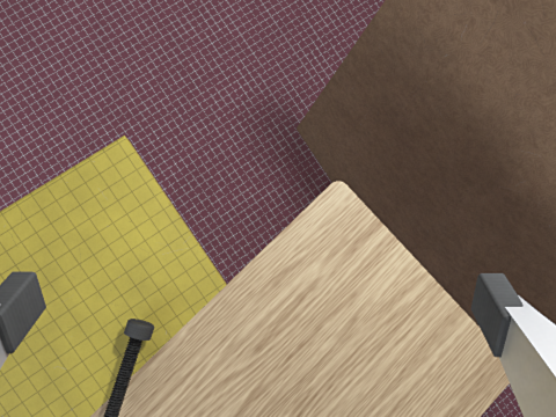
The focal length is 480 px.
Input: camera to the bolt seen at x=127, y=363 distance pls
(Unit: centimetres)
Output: 39.8
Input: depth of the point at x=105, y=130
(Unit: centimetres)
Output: 123.8
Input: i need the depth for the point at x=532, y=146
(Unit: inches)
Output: 20.6
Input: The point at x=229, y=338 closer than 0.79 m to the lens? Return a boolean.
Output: True
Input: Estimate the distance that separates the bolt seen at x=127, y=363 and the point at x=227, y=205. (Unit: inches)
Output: 34.5
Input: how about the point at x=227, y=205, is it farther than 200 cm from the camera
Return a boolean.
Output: False
